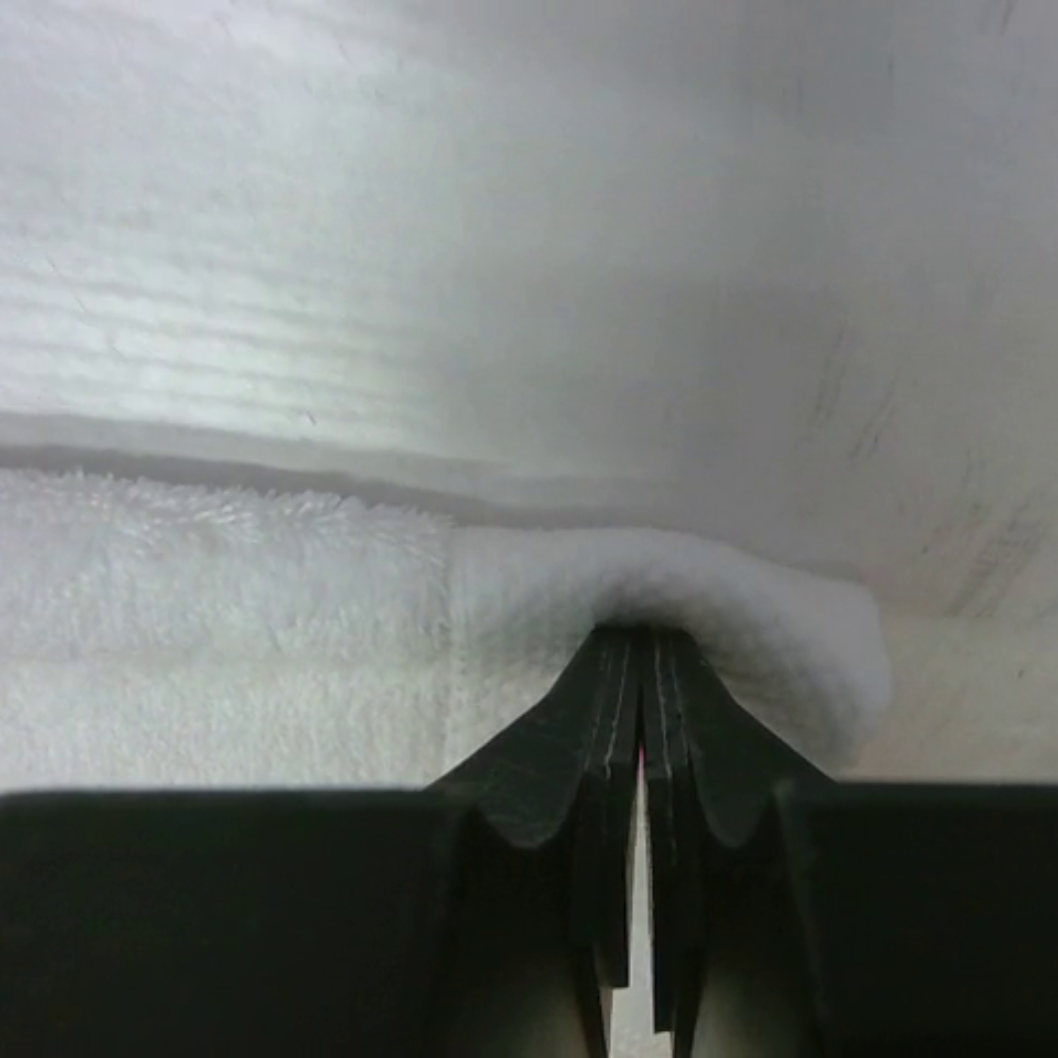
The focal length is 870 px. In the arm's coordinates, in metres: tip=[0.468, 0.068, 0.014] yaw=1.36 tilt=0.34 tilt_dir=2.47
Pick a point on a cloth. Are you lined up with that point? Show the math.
Cloth: pixel (186, 596)
Where the gripper would land: (623, 621)
Offset right in the image ~ -0.068 m
Offset up in the image ~ 0.015 m
Image right, in the arm's axes = (cos(yaw), sin(yaw)) = (cos(1.36), sin(1.36)) = (0.209, 0.978)
Image up, in the arm's axes = (-sin(yaw), cos(yaw)) = (-0.978, 0.209)
Move = offset right * image right + offset up * image up = -0.068 * (0.209, 0.978) + 0.015 * (-0.978, 0.209) = (-0.029, -0.063) m
New position = tip + move = (0.468, 0.068) + (-0.029, -0.063) = (0.439, 0.005) m
Length of the move = sqrt((-0.029)**2 + (-0.063)**2) = 0.069 m
Lined up (within 0.02 m)? 0.069 >= 0.02, so no
